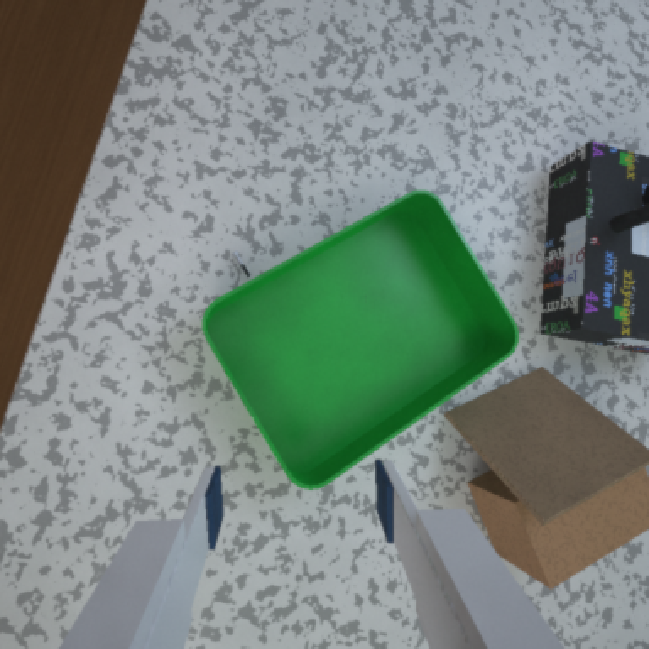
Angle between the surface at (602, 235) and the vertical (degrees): 89
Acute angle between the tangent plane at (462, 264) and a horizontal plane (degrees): 90
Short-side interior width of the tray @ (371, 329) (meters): 0.115
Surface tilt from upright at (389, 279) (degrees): 90
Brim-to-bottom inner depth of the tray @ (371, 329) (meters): 0.030
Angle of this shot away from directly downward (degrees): 16
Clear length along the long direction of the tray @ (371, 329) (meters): 0.165
